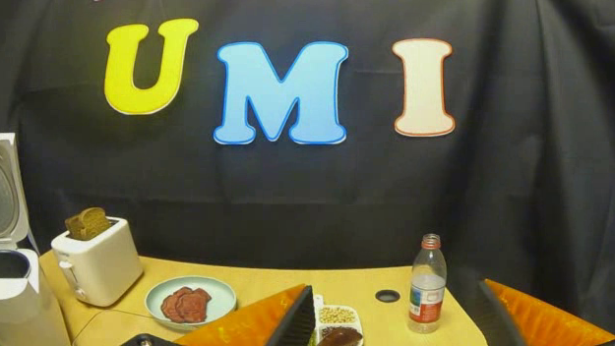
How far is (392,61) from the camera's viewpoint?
749 millimetres

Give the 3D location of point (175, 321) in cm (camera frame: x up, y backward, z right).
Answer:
(-31.1, -49.9, -26.9)

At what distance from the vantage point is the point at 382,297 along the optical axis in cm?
59.5

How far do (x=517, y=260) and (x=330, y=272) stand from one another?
1.583ft

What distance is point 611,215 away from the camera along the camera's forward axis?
0.429 meters

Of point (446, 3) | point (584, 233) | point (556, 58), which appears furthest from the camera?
point (446, 3)

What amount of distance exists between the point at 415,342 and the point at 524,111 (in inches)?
26.95

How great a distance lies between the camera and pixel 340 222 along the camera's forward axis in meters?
0.801

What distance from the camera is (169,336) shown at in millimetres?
466

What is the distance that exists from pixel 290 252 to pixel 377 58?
2.024ft

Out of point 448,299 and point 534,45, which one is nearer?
point 448,299

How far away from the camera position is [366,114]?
767 mm

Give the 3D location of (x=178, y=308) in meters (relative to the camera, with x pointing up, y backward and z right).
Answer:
(-0.299, -0.544, -0.275)

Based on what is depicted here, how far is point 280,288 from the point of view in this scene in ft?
2.195

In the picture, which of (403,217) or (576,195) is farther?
(403,217)

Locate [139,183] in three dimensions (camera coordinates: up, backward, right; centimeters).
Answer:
(-4.1, -84.5, -50.6)

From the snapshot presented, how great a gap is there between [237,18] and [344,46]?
32.0cm

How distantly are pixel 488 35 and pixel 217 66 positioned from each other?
76.1cm

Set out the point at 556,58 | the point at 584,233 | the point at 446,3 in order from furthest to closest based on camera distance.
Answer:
the point at 446,3 > the point at 556,58 > the point at 584,233

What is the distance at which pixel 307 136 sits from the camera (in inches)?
30.90

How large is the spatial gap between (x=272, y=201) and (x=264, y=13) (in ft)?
1.867

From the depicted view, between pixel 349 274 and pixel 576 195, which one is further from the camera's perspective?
pixel 349 274

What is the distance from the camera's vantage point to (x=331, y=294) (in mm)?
634
